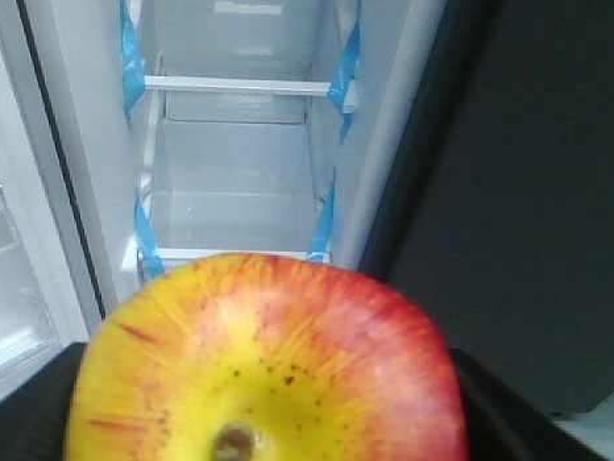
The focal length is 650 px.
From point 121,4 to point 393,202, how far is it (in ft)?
1.340

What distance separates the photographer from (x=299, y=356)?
93 millimetres

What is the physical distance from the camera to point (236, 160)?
4.255 ft

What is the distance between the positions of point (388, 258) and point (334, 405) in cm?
76.5

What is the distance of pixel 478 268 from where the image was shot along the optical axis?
2.745 ft

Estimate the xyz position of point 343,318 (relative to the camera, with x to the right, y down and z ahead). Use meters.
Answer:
(0.005, 0.013, 0.096)

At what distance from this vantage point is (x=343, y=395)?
8.7cm

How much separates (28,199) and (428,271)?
484mm

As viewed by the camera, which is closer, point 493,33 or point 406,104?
point 493,33

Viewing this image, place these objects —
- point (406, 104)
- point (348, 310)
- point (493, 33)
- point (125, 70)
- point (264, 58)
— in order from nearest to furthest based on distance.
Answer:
point (348, 310), point (493, 33), point (406, 104), point (125, 70), point (264, 58)

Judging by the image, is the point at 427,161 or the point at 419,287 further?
the point at 419,287

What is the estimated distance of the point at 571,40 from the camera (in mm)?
565

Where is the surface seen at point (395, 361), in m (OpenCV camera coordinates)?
(0.012, 0.018, 0.089)

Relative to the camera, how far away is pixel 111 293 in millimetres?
920

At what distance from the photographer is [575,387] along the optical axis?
1157 mm

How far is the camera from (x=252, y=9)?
44.63 inches

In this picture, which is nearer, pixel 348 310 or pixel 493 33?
pixel 348 310

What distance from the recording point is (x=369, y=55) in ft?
2.613

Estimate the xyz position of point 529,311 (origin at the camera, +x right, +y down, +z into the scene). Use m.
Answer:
(0.308, 0.113, 0.932)

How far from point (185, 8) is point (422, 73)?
1.940 feet

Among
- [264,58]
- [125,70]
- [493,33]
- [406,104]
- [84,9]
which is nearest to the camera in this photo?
[493,33]

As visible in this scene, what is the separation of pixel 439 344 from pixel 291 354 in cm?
2.2

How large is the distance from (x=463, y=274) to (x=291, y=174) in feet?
1.839
